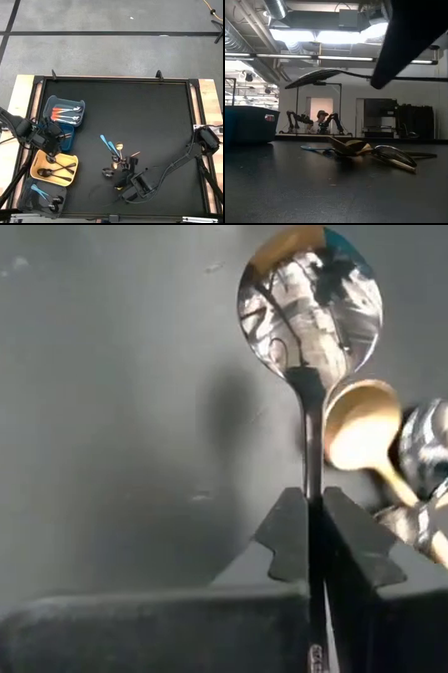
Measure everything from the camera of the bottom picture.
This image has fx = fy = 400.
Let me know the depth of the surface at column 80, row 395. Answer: roughly 17.9 cm
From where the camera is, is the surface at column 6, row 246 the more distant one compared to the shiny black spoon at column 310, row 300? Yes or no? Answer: yes
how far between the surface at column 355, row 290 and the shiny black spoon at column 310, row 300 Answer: roughly 1.1 cm
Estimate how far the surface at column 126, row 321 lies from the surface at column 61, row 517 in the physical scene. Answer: roughly 8.8 cm
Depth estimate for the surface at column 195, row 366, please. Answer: roughly 18.5 cm
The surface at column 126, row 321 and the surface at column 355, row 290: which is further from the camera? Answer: the surface at column 126, row 321
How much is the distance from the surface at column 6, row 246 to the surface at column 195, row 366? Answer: roughly 9.4 cm
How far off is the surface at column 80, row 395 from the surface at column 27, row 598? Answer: roughly 8.4 cm
